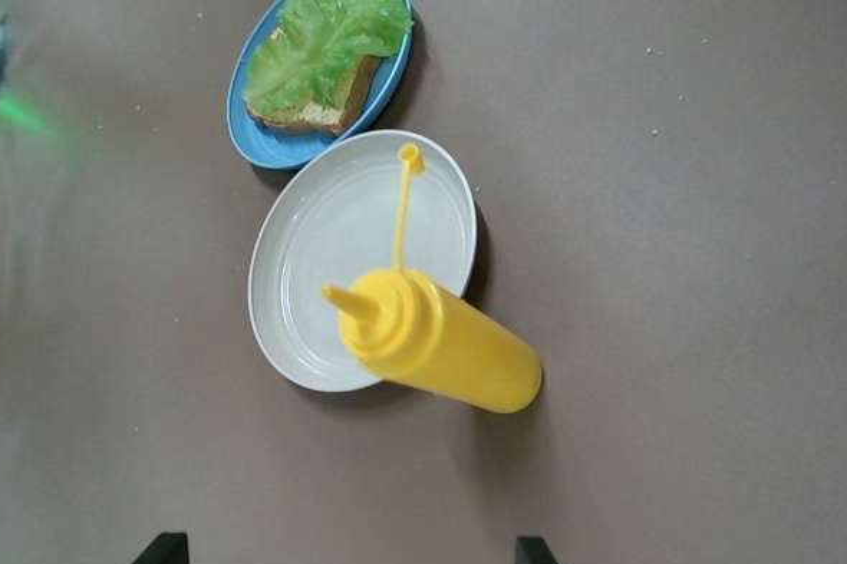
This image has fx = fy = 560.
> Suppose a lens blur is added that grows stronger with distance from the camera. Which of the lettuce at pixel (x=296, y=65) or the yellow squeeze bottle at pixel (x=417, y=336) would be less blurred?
the yellow squeeze bottle
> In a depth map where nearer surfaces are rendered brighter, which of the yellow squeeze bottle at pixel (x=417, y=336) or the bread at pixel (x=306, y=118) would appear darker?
the bread
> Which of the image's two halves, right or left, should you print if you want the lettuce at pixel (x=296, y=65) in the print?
left
